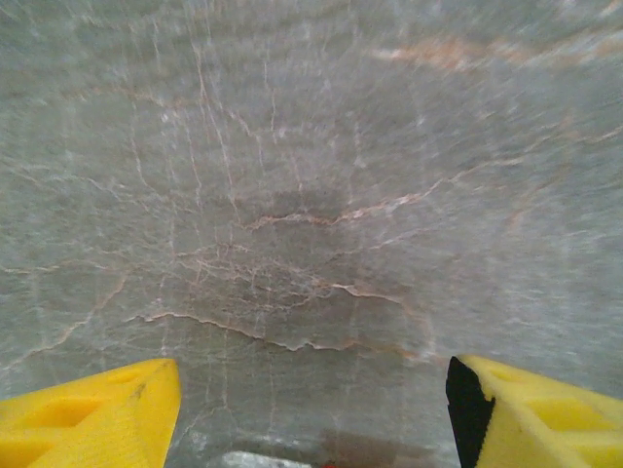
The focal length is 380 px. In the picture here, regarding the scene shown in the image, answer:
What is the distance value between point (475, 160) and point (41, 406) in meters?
0.13

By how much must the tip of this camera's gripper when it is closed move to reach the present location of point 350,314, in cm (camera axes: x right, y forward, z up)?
(1.4, 3.6, 0.8)

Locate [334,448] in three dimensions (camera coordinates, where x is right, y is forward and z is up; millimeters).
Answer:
(10, 131, -74)

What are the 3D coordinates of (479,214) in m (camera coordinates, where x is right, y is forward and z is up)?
(0.059, 0.129, 0.007)

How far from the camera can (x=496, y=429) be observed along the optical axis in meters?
0.07

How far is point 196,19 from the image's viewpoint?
0.410ft

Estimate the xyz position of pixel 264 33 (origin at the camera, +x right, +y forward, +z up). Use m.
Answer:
(-0.014, 0.126, 0.066)

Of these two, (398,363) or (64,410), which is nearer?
(64,410)

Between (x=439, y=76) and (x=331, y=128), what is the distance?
0.04 metres

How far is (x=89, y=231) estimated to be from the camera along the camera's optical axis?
12.7 cm

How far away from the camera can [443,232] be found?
12.9cm

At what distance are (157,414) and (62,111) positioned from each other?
10.2cm

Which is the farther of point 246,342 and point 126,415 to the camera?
point 246,342

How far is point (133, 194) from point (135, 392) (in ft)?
0.24

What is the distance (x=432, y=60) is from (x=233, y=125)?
70mm

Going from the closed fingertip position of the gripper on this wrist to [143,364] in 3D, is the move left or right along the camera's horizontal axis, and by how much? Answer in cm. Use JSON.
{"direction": "left", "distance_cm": 3.8}

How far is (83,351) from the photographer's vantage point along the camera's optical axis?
128 millimetres

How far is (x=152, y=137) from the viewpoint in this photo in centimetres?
12.6

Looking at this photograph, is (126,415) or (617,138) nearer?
(126,415)

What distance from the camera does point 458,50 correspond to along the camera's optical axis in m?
0.13

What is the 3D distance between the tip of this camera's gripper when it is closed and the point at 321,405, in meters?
0.04

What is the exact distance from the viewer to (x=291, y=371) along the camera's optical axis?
0.13 m

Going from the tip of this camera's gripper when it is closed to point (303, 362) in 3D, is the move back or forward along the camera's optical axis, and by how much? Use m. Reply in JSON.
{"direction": "forward", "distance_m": 0.036}

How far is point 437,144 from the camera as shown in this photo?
0.421ft
